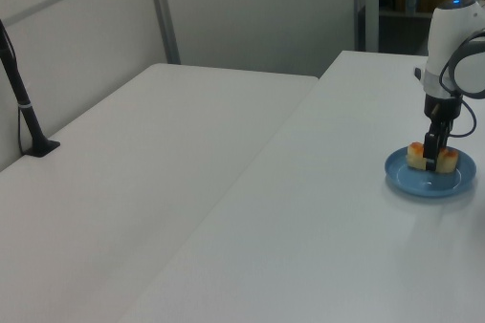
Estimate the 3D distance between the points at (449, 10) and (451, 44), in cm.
6.0
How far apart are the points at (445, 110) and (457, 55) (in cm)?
17.7
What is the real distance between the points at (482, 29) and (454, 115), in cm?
18.6
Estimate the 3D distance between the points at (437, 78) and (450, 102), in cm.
6.1
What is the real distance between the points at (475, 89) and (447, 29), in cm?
14.1
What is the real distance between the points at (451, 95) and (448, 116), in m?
0.051
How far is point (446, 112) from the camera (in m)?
1.176
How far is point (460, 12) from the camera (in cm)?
104.9
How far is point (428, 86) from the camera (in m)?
1.159
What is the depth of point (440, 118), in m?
1.185
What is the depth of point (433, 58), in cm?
112.0
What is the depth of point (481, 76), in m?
0.990
